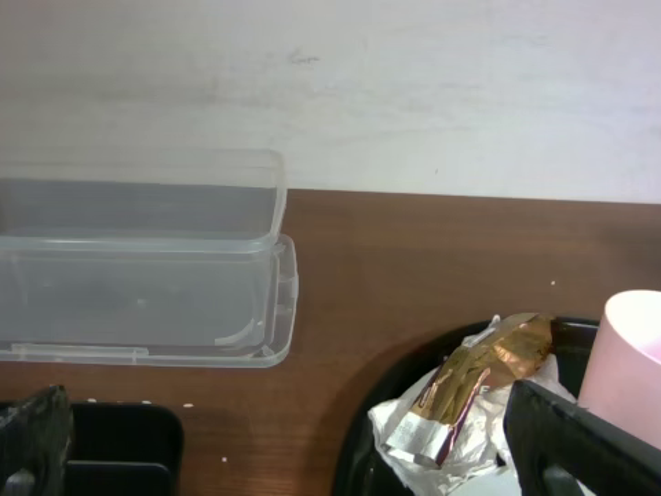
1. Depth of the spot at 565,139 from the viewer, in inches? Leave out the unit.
23.6
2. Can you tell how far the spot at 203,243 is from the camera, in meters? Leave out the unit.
0.277
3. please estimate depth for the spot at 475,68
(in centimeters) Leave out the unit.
55.3
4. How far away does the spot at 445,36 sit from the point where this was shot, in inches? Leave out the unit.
21.1
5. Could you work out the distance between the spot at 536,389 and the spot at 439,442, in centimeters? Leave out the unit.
17.5
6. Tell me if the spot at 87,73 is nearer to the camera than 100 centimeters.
Yes
